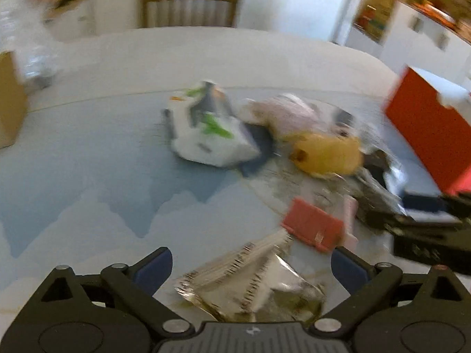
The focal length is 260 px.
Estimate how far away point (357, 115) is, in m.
0.397
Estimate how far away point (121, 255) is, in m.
0.190
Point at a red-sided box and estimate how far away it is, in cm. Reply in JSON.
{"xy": [464, 151], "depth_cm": 27.3}
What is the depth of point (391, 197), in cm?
27.3
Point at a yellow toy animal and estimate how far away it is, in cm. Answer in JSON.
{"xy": [321, 155], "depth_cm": 25.6}
